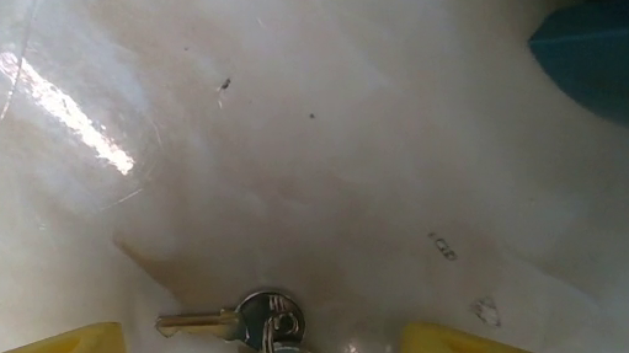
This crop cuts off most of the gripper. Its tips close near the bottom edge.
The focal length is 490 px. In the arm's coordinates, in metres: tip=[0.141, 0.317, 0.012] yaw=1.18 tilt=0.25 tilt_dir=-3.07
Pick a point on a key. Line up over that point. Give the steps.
Key: at (241, 324)
Where the gripper would land: (265, 334)
Error right in the picture: about -0.005 m
Error up in the picture: about 0.002 m
Picture right, in the arm's axes = (cos(yaw), sin(yaw)) = (cos(1.18), sin(1.18)) = (0.381, 0.925)
Picture up, in the arm's axes = (-sin(yaw), cos(yaw)) = (-0.925, 0.381)
Move = error right * picture right + error up * picture up = -0.005 * (0.381, 0.925) + 0.002 * (-0.925, 0.381) = (-0.004, -0.004) m
New position = tip + move = (0.141, 0.317) + (-0.004, -0.004) = (0.137, 0.313) m
Distance to move = sqrt((-0.004)^2 + (-0.004)^2) = 0.006 m
Lined up before moving (within 0.02 m)? 0.006 < 0.02, so yes
